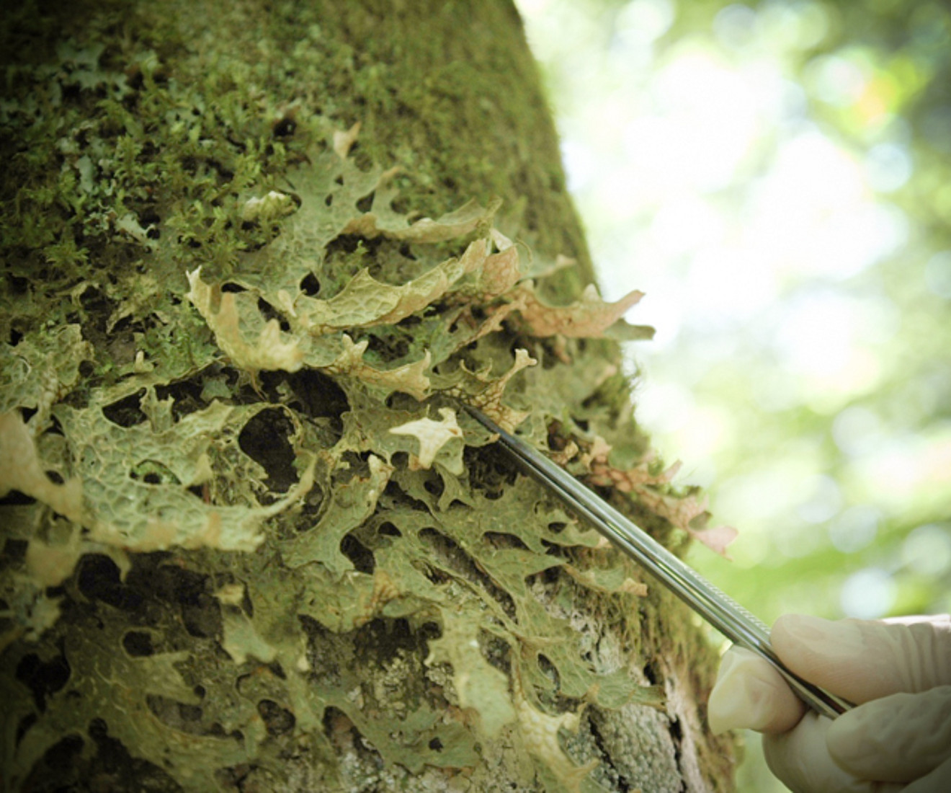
measured depth of the metal tweezers ... 15.6 centimetres.
